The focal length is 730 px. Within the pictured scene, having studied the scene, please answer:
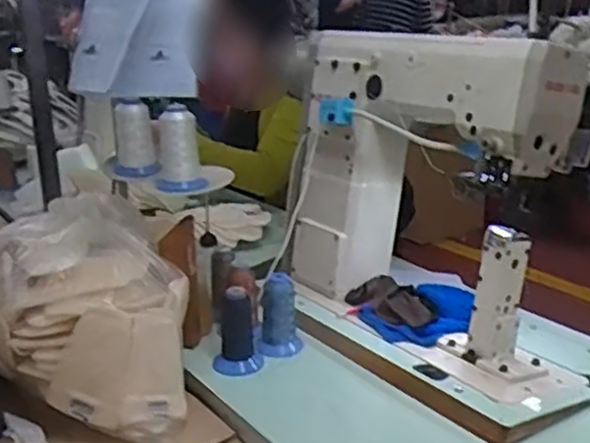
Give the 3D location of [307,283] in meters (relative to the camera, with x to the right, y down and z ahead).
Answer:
(0.021, 0.099, 1.164)

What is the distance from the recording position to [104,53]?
3.362 feet

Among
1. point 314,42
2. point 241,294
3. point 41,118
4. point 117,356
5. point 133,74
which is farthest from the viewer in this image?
point 41,118

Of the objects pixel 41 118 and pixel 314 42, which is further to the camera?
pixel 41 118

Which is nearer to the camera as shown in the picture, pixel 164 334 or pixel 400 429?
pixel 164 334

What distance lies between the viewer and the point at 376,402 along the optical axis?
109.0 cm

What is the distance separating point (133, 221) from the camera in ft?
3.35

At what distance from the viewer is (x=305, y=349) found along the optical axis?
104.0 cm

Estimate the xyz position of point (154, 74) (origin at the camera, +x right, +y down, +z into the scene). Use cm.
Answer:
(-20.8, -21.8, 110.5)

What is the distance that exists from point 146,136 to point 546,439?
765 mm

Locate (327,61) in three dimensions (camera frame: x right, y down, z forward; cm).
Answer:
(5.0, -24.4, 112.9)

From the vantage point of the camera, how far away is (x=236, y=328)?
1.02m

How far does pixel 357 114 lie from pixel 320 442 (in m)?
0.50

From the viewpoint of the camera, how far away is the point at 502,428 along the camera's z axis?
0.80 meters

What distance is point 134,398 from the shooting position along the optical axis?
858mm

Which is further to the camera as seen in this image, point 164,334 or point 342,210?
point 342,210

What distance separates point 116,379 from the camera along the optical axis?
0.85 metres

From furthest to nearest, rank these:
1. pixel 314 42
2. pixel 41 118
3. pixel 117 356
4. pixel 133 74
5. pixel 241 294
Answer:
pixel 41 118, pixel 314 42, pixel 133 74, pixel 241 294, pixel 117 356

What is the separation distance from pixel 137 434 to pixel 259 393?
223mm

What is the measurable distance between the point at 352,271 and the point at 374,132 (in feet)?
0.73

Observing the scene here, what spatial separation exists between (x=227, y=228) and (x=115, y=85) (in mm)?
426

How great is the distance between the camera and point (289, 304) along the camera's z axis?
1.03 m

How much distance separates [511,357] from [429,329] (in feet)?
0.39
